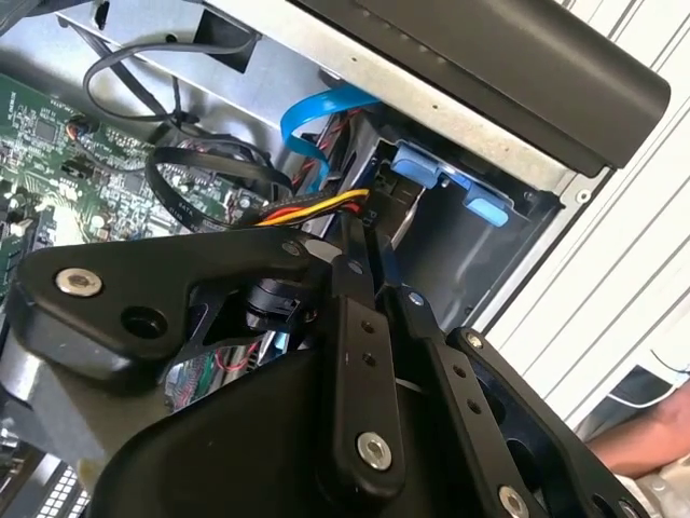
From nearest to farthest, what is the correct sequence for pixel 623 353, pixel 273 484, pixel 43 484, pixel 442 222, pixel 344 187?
1. pixel 273 484
2. pixel 344 187
3. pixel 442 222
4. pixel 43 484
5. pixel 623 353

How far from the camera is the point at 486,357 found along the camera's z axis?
108 mm

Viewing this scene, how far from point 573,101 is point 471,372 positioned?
9.3 cm

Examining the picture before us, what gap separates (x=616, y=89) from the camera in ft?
0.430

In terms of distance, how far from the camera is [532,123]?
133mm

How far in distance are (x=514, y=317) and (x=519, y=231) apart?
0.235 meters

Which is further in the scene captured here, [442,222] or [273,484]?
[442,222]

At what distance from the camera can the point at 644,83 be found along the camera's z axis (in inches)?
5.24

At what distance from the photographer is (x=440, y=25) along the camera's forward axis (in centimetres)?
12.0

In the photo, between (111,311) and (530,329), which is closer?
(111,311)

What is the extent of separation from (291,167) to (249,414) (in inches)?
9.75

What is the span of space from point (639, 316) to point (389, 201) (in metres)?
0.351

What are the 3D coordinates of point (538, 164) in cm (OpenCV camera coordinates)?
(6.4, -3.1, 14.0)

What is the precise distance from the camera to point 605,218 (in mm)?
342

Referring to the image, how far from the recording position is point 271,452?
64mm

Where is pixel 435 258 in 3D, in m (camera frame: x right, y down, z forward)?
(0.049, 0.000, 0.230)

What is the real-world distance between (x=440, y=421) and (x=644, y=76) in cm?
12.9

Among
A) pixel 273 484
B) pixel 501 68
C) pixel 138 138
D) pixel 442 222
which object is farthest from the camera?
pixel 138 138

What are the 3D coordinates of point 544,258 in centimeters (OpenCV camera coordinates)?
(7.5, 0.0, 15.9)

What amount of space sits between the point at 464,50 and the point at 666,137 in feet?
0.932

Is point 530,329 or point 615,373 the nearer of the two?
point 530,329

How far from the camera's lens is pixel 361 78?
125 millimetres

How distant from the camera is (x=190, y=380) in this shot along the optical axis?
275mm
